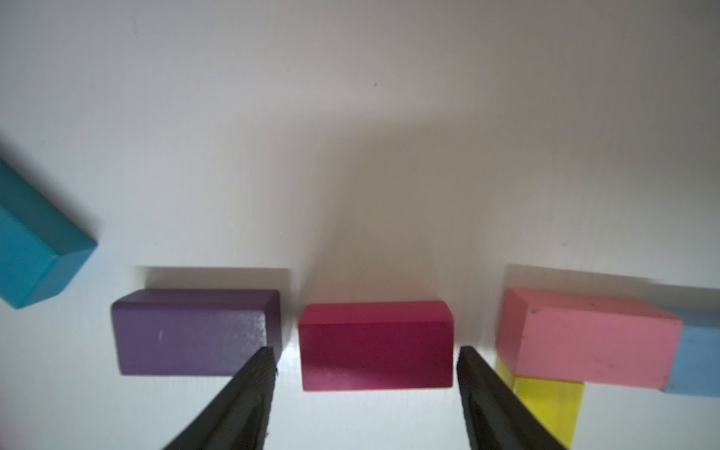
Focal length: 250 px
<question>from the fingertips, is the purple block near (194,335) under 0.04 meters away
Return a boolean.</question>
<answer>false</answer>
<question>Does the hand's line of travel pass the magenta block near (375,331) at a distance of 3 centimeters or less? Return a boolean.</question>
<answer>true</answer>
